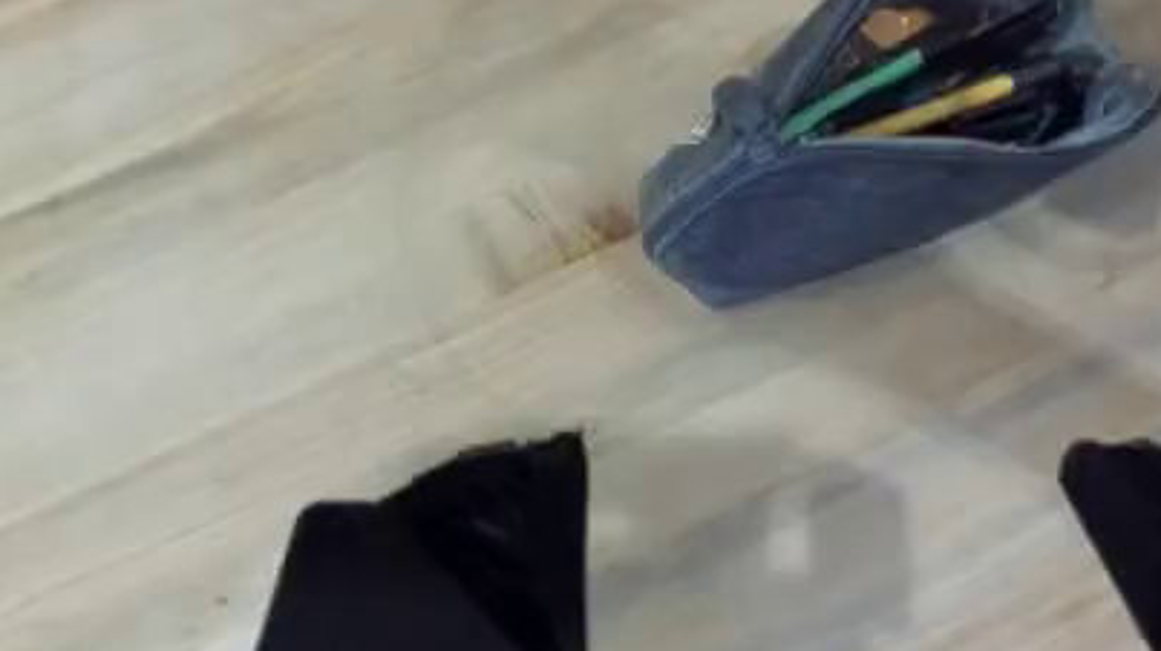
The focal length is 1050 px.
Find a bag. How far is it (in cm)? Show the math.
Position in the image: (831, 200)
Edge pixels: (815, 9), (944, 231)
Span in pixels = √((944 - 815)² + (231 - 9)²) = 257 px
Actual span ≈ 11.5 cm
Depth = focal length · actual span / span in pixels = 1050 · 11.5 / 257 = 47.0 cm
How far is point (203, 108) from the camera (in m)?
0.51
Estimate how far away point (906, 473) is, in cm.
49.7
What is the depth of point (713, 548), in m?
0.49
